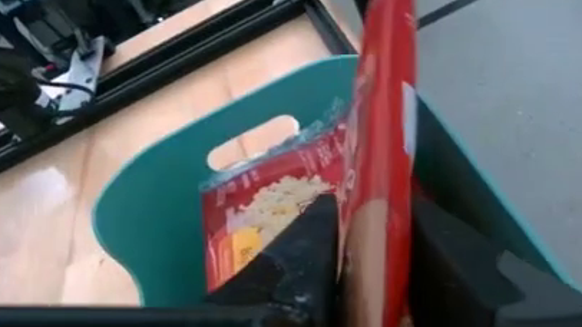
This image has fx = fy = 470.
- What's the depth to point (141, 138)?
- Close to 504mm.
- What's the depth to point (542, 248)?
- Close to 141mm.
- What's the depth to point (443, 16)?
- Close to 1647mm.
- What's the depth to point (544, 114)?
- Close to 1208mm.
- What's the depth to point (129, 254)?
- Close to 264mm.
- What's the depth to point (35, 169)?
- Close to 558mm.
